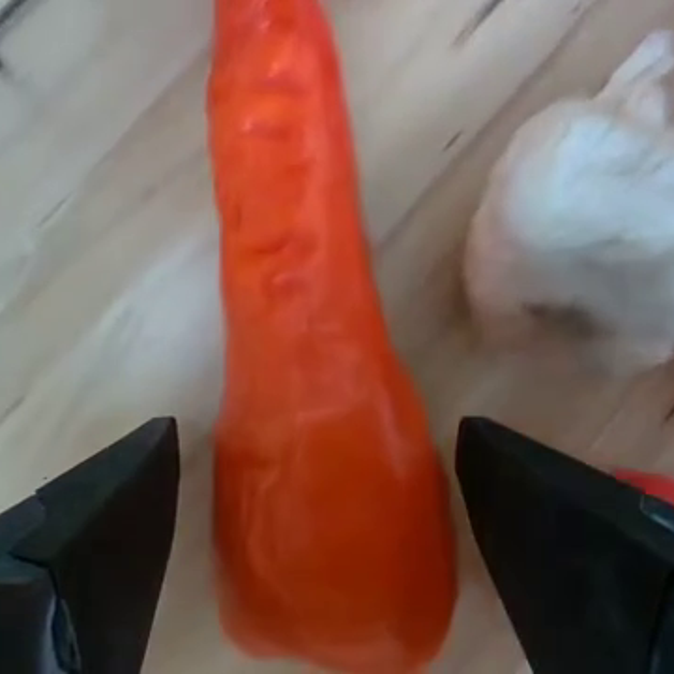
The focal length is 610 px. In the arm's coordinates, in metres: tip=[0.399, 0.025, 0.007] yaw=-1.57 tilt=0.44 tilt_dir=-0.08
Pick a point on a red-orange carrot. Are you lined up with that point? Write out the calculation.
Red-orange carrot: at (324, 431)
Where the gripper would land: (318, 448)
Gap right in the picture ≈ -0.001 m
Gap up in the picture ≈ 0.005 m
Picture right, in the arm's axes = (cos(yaw), sin(yaw)) = (cos(-1.57), sin(-1.57)) = (0.001, -1.000)
Picture up, in the arm's axes = (-sin(yaw), cos(yaw)) = (1.000, 0.001)
Move = gap right × picture right + gap up × picture up = -0.001 × (0.001, -1.000) + 0.005 × (1.000, 0.001) = (0.005, 0.001) m
New position = tip + move = (0.399, 0.025) + (0.005, 0.001) = (0.404, 0.026) m
Length of the move = √(0.005² + 0.001²) = 0.005 m
Lined up (within 0.02 m)? 0.005 < 0.02, so yes
